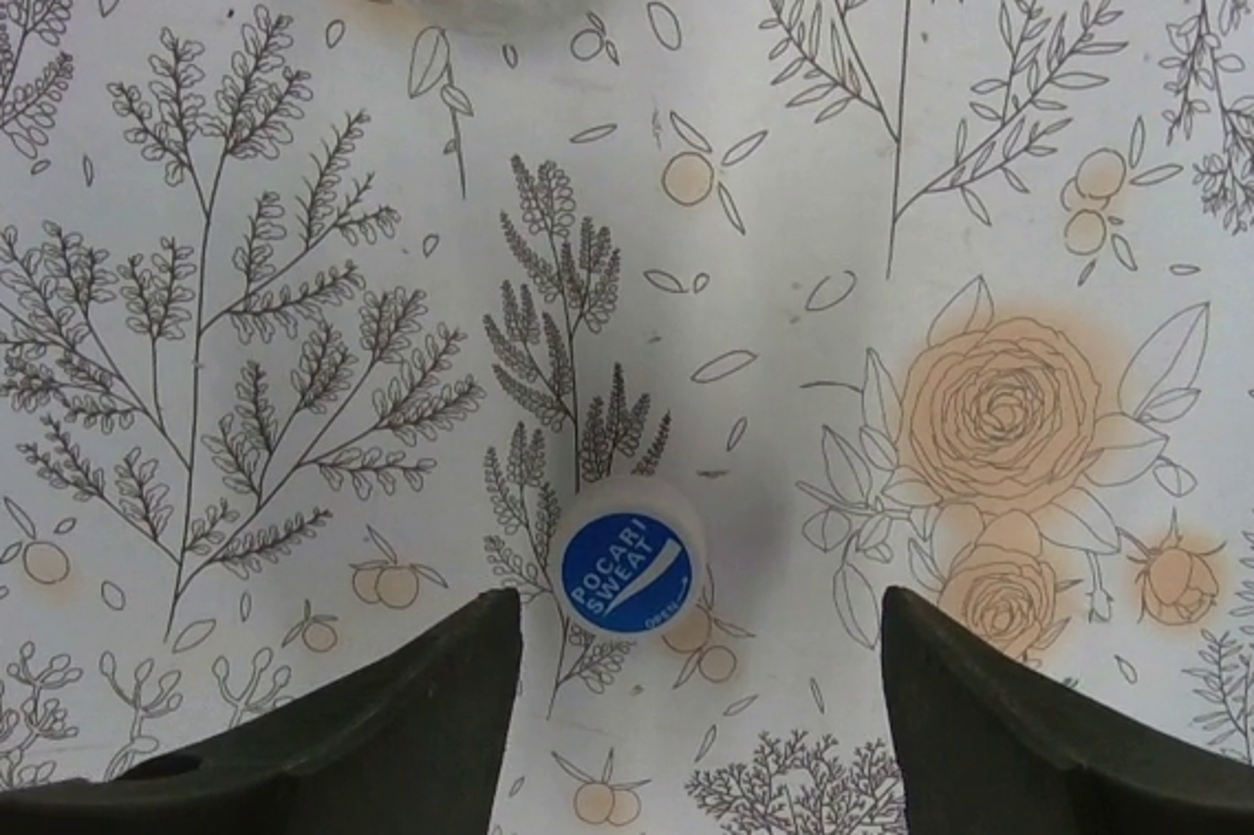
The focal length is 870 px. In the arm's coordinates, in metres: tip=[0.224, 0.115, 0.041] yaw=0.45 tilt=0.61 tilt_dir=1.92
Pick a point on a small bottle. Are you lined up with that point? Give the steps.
Small bottle: at (629, 547)
Where the gripper would land if lowered straight down: (693, 576)
Error right in the image ≈ -0.012 m
Error up in the image ≈ 0.006 m
Image right, in the arm's axes = (cos(yaw), sin(yaw)) = (cos(0.45), sin(0.45)) = (0.900, 0.435)
Image up, in the arm's axes = (-sin(yaw), cos(yaw)) = (-0.435, 0.900)
Move = error right * image right + error up * image up = -0.012 * (0.900, 0.435) + 0.006 * (-0.435, 0.900) = (-0.013, 0.000) m
New position = tip + move = (0.224, 0.115) + (-0.013, 0.000) = (0.211, 0.115) m
Distance to move = sqrt((-0.013)^2 + 0.000^2) = 0.013 m
Lined up (within 0.02 m)? 0.013 < 0.02, so yes
